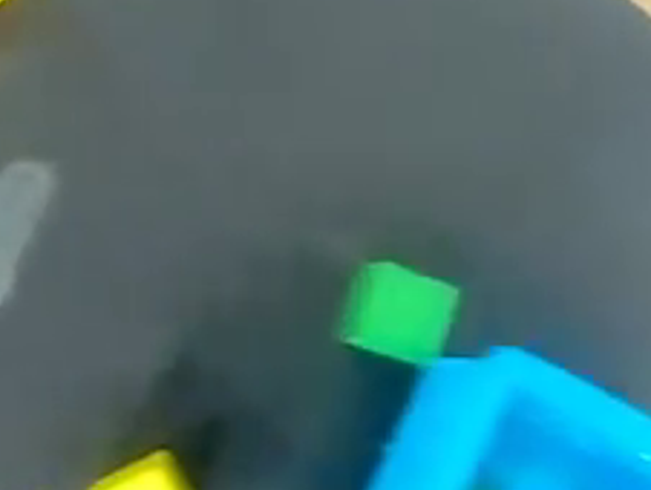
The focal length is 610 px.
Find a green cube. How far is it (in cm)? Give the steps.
Position in the image: (401, 309)
Opposite edges: (385, 356), (410, 273)
Apparent size = √((410 − 385)² + (356 − 273)²) = 87 px
True size ≈ 2.9 cm
Depth = focal length × true size ÷ apparent size = 610 × 2.9 ÷ 87 = 20.3 cm
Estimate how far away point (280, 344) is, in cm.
22.6
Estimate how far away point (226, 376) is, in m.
0.22
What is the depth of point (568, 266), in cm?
24.3
